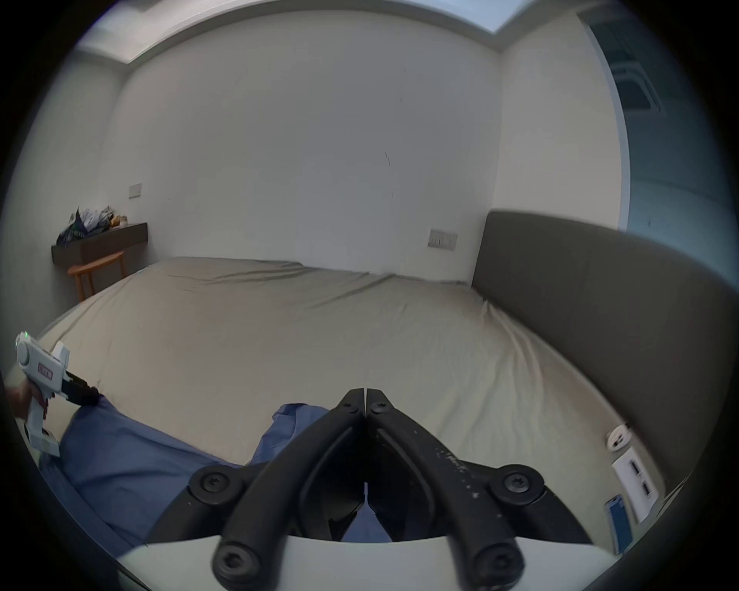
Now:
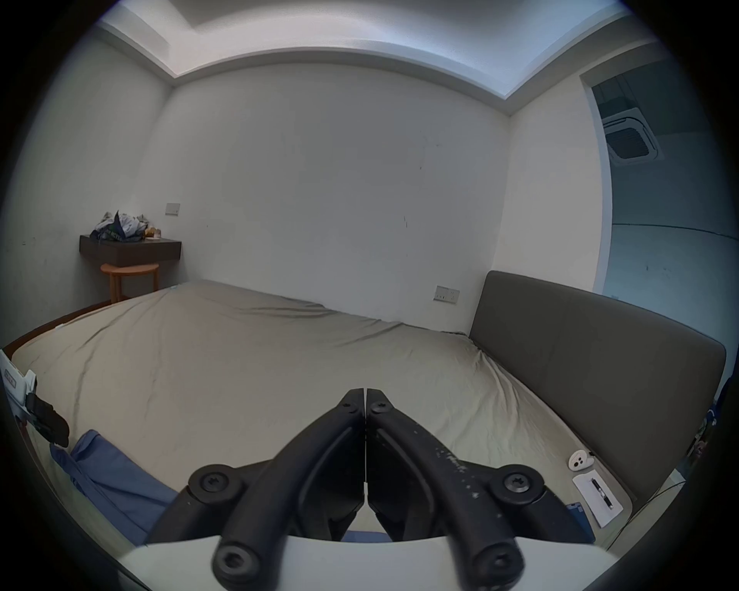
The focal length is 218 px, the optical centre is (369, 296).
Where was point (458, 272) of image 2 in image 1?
[454, 213]
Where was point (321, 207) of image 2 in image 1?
[288, 154]
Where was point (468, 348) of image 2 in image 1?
[473, 299]
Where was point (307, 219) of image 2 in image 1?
[273, 169]
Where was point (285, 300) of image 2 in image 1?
[258, 263]
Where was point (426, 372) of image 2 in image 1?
[425, 330]
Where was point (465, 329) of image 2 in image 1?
[467, 277]
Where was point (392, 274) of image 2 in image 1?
[376, 219]
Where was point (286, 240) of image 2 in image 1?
[252, 196]
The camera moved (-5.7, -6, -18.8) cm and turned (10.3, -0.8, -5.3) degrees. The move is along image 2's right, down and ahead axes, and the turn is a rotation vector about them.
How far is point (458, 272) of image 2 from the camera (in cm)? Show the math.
Match in image 1: (454, 213)
Lens distortion: too large to triangulate
Estimated depth: about 140.5 cm
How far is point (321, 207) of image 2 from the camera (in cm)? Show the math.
Match in image 1: (288, 154)
Lens distortion: too large to triangulate
Estimated depth: about 127.7 cm
